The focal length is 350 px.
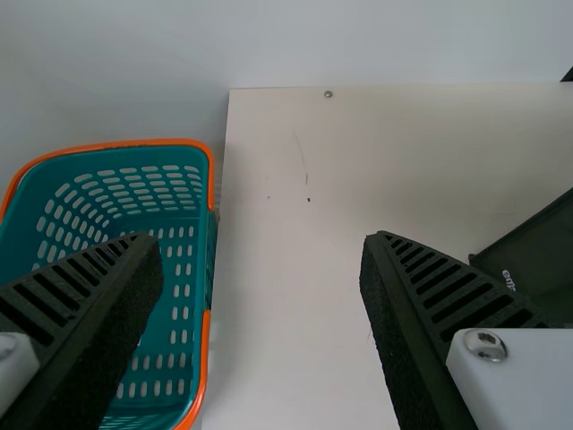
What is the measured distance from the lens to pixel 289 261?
469 mm

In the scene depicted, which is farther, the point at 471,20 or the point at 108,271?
the point at 471,20

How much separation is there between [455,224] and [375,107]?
0.770ft

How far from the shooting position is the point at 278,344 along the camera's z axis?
0.42 meters

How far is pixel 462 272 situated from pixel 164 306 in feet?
1.81

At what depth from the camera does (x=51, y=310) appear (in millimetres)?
79

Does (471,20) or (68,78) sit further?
(68,78)

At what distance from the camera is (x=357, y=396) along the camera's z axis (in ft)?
1.28

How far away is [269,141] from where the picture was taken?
1.840 ft

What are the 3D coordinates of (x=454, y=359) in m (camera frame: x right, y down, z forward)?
(0.032, 0.029, 0.067)

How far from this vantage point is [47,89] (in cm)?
59.7

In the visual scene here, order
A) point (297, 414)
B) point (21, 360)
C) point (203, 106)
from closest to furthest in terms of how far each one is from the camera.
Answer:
point (21, 360) → point (297, 414) → point (203, 106)

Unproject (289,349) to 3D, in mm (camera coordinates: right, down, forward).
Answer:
(4, 168, 417)

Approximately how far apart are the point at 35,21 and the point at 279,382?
59.6cm

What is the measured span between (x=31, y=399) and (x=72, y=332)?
15 mm

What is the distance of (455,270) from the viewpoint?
94 millimetres

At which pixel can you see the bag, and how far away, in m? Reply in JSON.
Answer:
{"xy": [529, 260], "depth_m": 0.345}

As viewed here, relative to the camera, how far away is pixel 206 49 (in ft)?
1.78
